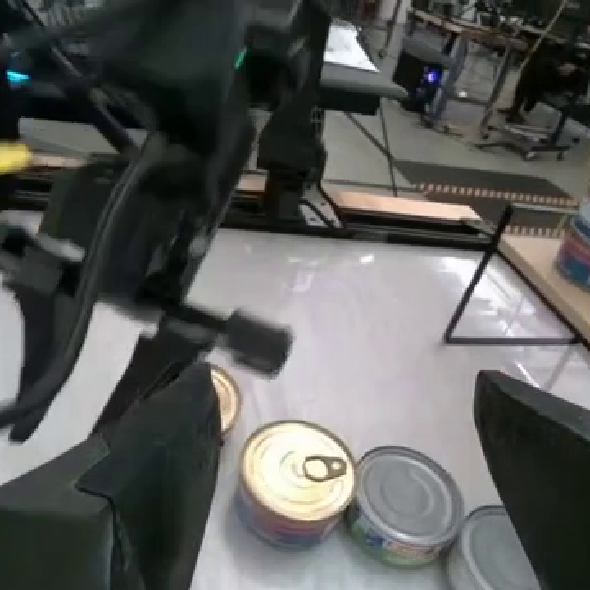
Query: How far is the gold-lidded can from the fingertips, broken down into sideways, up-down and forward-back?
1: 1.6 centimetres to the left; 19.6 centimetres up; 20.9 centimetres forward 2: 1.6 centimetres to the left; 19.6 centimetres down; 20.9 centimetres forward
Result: 2
